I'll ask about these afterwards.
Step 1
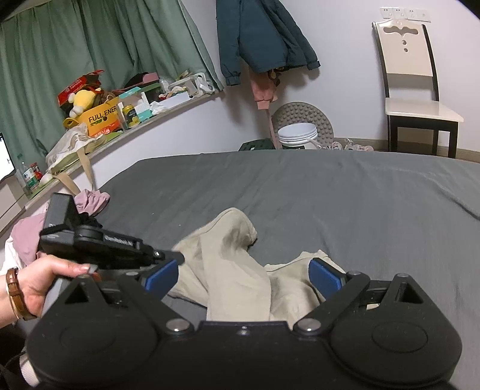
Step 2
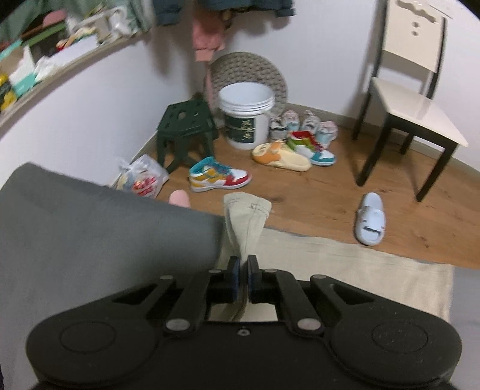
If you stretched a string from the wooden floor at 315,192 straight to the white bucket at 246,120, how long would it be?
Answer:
42.1 centimeters.
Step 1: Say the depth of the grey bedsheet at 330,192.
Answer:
35.8 centimeters.
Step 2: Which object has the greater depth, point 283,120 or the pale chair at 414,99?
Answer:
Point 283,120.
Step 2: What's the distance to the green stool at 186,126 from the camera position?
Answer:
80.7 centimeters.
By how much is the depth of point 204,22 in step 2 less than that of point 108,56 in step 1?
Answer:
45.4 centimeters.
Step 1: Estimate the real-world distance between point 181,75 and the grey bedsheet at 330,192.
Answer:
128.8 centimeters.
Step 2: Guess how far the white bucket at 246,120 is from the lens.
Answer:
90.0 centimeters.
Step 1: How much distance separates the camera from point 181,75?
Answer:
119.1 centimeters.
